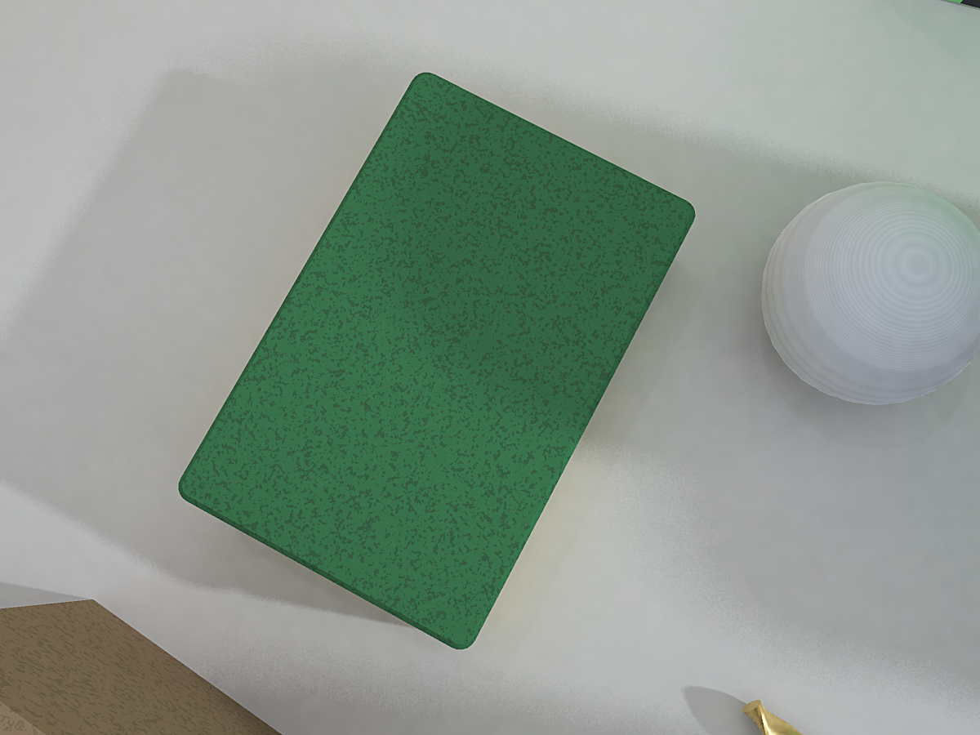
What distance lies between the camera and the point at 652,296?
20.0 cm

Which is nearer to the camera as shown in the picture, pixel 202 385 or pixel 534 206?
pixel 534 206

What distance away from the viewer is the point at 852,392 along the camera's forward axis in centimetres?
20.1

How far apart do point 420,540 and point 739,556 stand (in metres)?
0.070

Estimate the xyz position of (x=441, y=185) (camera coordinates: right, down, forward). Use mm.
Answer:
(-9, -34, 203)

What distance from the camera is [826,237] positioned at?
195 mm

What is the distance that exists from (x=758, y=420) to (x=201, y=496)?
0.113 metres

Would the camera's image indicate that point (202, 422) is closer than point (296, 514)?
No

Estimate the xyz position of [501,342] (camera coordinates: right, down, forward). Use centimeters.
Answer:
(0.2, -0.5, 19.8)

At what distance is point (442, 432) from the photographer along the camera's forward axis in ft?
0.640

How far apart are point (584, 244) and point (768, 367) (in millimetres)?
54

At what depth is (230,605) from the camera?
0.219 metres

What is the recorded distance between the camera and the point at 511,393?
19.6 cm

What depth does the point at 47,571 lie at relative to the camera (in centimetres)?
22.1

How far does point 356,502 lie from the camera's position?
0.633 ft

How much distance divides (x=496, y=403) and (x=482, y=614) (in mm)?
38
